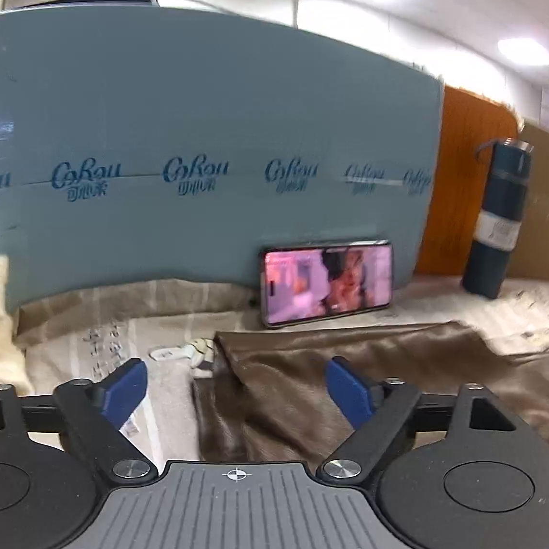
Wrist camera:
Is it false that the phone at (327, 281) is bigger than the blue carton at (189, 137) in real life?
yes
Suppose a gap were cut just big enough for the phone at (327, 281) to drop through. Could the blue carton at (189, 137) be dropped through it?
no
